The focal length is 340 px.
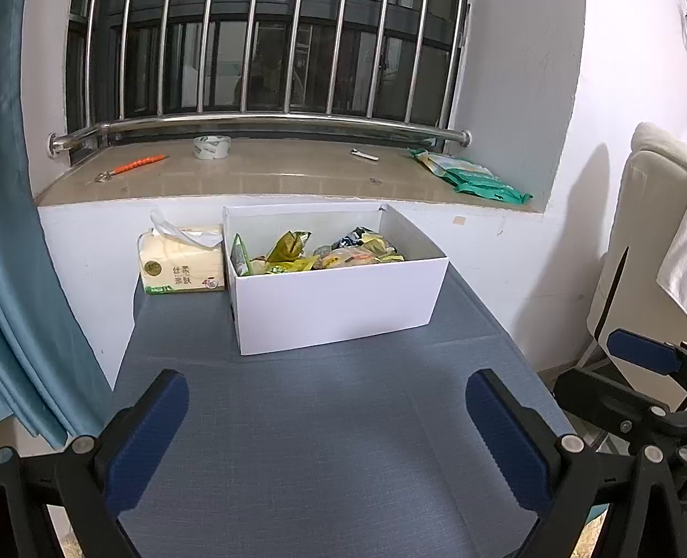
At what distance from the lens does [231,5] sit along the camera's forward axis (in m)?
0.690

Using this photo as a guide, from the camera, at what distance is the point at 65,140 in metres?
0.559

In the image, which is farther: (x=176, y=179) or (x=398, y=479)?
(x=176, y=179)

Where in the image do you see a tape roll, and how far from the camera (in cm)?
(211,148), 73.0 cm

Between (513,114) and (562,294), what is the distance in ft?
1.963

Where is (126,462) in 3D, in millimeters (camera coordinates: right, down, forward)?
(-54, 47, 63)

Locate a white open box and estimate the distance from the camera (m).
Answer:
(336,303), 0.410 m

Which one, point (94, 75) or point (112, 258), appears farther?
point (94, 75)

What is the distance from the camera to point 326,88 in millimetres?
900

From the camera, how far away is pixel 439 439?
338 millimetres

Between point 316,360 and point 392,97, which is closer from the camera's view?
point 316,360

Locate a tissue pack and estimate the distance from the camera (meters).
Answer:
(182,265), 0.461 meters

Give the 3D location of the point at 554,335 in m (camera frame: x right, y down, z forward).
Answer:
(0.803, 0.216, 1.089)

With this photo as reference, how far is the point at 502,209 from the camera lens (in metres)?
0.711

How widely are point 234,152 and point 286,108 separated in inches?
8.59

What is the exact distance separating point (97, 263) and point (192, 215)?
0.776ft

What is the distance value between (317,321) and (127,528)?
1.068 ft

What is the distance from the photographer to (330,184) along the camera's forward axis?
65.7cm

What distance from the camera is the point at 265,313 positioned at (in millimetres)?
380

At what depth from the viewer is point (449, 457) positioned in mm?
317

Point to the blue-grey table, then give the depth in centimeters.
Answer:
(325,443), 32.1 centimeters
